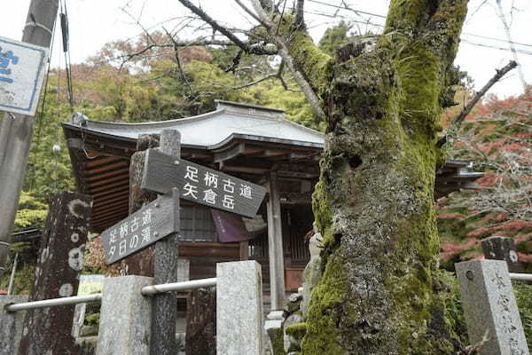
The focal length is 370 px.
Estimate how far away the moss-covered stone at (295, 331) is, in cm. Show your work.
Endpoints: (284, 330), (306, 330)
True size ≈ 22.6 cm
Size in the image = 306 - 284 = 22 px
Depth = focal length · true size / size in the image = 370 · 22.6 / 22 = 380.1 cm
